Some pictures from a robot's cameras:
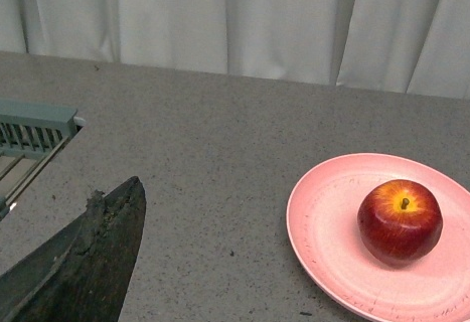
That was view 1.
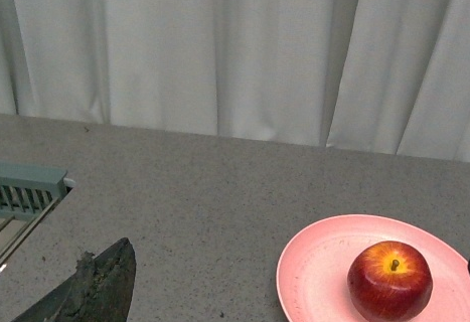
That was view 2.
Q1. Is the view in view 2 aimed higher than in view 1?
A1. Yes.

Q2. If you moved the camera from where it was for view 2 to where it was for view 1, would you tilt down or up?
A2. Down.

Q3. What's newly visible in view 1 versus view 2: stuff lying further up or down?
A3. Down.

